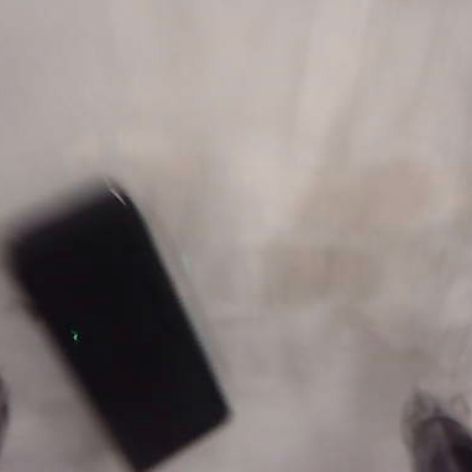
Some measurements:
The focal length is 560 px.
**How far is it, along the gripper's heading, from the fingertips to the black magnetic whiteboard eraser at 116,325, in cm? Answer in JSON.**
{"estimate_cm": 12.2}

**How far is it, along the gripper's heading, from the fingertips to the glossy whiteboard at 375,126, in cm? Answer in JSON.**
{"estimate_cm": 19.5}

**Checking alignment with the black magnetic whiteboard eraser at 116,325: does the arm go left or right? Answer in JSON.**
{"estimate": "left"}

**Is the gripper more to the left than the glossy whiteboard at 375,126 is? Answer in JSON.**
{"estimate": true}

